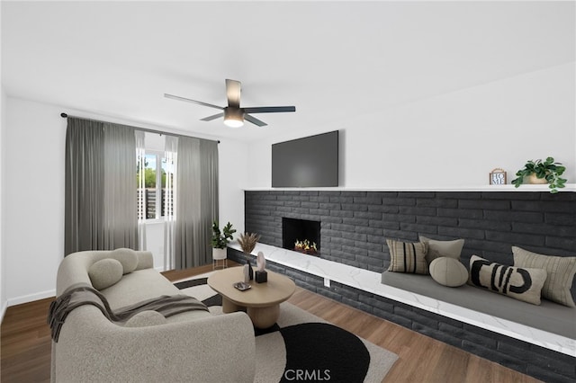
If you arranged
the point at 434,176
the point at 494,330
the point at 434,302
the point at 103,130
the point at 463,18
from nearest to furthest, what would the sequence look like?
the point at 463,18 < the point at 494,330 < the point at 434,302 < the point at 434,176 < the point at 103,130

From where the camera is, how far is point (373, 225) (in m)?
3.25

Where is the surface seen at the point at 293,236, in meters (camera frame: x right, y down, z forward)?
(0.11, 0.85, 4.55)

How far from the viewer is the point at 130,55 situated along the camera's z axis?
1924mm

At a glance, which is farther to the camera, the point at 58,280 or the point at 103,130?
the point at 103,130

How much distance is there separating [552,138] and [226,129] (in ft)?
13.1

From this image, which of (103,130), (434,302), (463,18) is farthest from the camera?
(103,130)

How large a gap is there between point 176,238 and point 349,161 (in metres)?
3.14

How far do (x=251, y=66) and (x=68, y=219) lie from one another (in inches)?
124

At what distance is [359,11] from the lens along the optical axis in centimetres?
145

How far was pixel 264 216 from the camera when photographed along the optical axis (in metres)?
4.82

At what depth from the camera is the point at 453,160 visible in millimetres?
2625

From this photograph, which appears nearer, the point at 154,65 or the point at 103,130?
the point at 154,65

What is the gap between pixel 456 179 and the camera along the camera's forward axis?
2602mm

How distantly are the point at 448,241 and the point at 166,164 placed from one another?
4.25 metres

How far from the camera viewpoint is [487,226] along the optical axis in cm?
242

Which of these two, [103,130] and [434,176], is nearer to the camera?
[434,176]

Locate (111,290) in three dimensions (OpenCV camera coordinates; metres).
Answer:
(-1.64, 0.92, 2.22)

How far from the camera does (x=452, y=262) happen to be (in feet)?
7.51

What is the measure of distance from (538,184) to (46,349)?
445 cm

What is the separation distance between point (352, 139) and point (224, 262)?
3.15 meters

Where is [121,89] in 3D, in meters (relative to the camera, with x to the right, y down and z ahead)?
(-1.79, -1.10, 2.57)

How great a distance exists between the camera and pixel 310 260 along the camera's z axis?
3.71 meters
